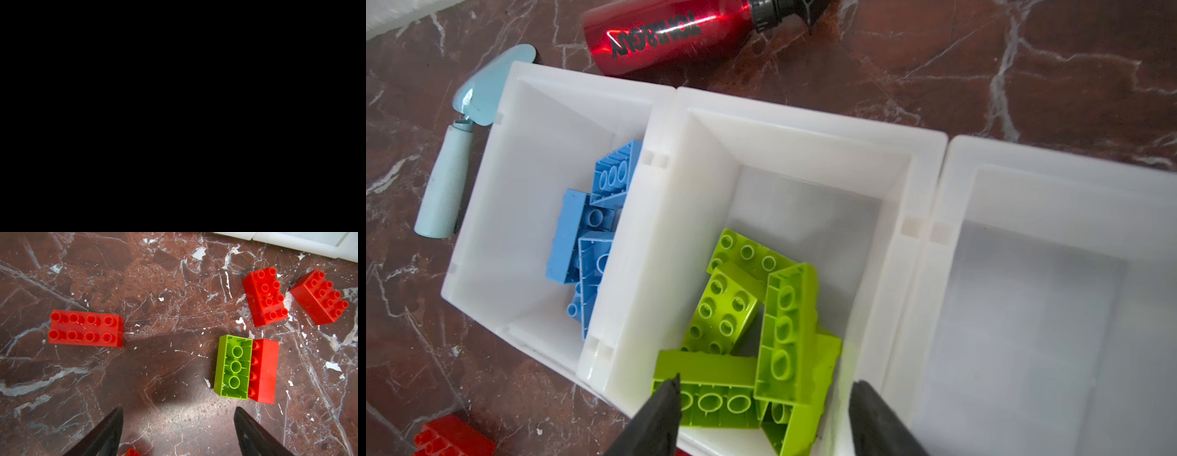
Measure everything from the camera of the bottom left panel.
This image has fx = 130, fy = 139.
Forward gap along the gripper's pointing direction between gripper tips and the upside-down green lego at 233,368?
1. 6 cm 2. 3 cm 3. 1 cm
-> 1
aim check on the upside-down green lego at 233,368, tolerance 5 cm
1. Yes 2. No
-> 2
